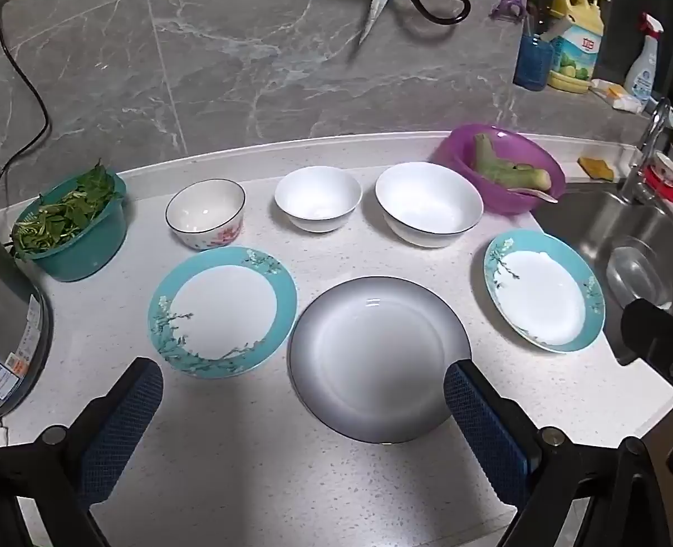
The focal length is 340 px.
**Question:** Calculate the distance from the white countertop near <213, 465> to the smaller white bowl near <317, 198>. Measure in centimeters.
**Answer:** 39.8 cm

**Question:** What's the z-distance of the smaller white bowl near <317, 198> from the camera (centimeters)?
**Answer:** 52.6 cm

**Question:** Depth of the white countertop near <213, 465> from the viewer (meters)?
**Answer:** 0.296 m

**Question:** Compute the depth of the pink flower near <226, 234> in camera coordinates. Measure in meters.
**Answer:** 0.445 m

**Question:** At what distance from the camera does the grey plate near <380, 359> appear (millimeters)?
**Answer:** 373 mm

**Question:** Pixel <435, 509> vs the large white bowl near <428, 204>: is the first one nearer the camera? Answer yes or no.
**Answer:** yes

